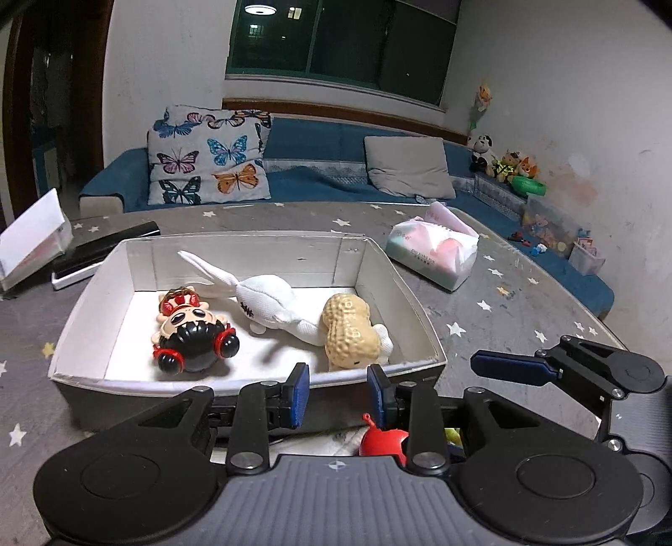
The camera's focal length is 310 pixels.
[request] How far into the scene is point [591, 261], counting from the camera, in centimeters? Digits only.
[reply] 137.8
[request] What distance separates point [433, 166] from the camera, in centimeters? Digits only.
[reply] 191.7
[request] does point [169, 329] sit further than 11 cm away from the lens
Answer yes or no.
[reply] Yes.
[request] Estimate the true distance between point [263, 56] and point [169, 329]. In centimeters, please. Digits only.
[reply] 260.2
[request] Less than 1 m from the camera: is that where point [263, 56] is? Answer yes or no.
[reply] No.
